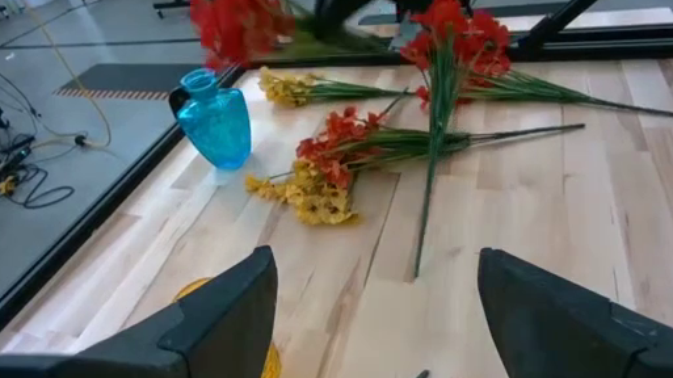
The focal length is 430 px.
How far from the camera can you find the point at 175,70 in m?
3.163

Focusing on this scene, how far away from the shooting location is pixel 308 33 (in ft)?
1.380

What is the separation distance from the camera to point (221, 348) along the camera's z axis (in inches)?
2.79

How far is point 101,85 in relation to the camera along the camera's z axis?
3203 millimetres

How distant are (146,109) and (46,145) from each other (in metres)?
0.635

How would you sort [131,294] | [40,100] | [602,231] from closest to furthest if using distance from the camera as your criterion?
[602,231], [131,294], [40,100]

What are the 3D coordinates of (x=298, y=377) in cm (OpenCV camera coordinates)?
(-3.1, 15.3, 34.3)

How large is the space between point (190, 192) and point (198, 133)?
8.1 centimetres

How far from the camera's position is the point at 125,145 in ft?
8.121

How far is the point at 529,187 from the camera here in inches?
17.91

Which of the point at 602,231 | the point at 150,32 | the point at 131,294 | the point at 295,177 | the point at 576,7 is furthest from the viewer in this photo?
the point at 150,32

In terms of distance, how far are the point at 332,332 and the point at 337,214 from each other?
0.448ft

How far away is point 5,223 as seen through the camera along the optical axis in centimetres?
211.4

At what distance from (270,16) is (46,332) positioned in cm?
38.8

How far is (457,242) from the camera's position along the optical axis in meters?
0.416

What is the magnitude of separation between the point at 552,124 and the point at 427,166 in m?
0.172

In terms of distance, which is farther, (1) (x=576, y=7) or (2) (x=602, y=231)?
(1) (x=576, y=7)

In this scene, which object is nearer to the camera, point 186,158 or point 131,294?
point 131,294

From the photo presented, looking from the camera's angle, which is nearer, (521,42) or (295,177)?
(295,177)

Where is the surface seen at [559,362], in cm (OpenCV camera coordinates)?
(3.9, 3.0, 7.3)

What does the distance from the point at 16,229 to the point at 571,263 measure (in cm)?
245.6

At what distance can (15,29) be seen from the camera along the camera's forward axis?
15.141 feet

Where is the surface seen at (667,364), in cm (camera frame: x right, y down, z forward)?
(4.2, 2.2, 5.3)
